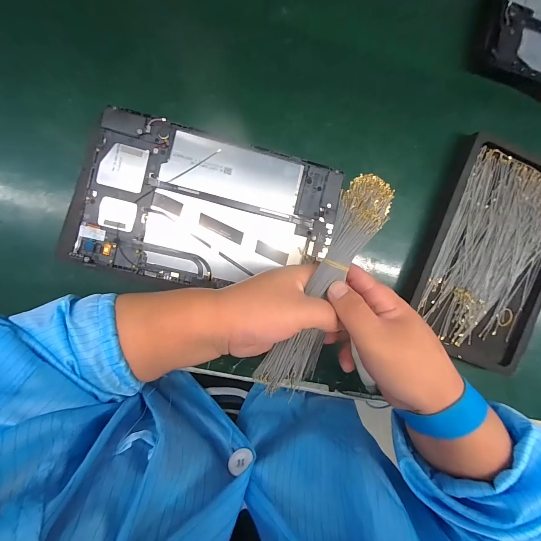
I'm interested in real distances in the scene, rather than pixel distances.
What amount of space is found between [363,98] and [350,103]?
15mm

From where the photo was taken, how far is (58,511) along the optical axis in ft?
0.422

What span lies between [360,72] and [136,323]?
337 mm

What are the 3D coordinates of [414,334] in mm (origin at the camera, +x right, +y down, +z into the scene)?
(100, 45, 194)

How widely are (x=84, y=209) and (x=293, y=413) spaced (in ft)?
0.931

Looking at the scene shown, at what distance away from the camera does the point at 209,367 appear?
0.312 meters

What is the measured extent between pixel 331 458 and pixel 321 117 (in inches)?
12.94

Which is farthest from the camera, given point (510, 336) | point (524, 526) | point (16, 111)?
point (510, 336)

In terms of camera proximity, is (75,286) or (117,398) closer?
(117,398)

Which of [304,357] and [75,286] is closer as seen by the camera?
[304,357]

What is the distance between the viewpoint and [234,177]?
28.2 cm

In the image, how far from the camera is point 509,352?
33.6cm

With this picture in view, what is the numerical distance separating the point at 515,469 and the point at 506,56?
0.404 m

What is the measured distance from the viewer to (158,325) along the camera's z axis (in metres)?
0.197

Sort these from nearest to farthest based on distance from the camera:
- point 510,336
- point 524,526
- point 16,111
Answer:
1. point 524,526
2. point 16,111
3. point 510,336

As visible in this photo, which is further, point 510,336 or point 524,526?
point 510,336

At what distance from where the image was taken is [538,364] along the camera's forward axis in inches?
14.08

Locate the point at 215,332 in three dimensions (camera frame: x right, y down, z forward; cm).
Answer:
(-3.9, 4.4, 19.9)

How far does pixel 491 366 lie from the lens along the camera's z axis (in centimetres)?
32.9

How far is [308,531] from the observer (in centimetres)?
18.8

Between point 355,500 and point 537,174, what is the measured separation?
38.9 cm

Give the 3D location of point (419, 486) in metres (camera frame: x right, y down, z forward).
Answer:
(0.106, 0.153, 0.200)

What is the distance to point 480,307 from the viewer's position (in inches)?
12.81
